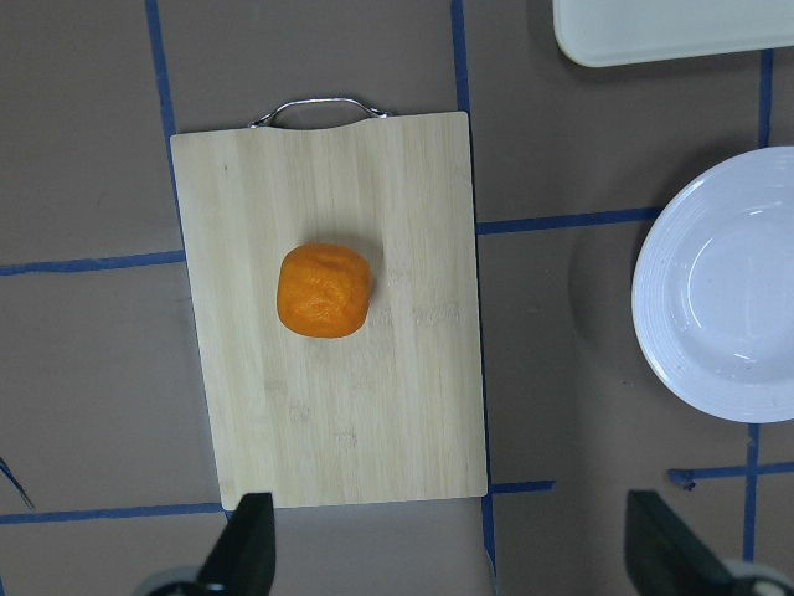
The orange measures 6.8 cm across.
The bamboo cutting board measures 23.9 cm across.
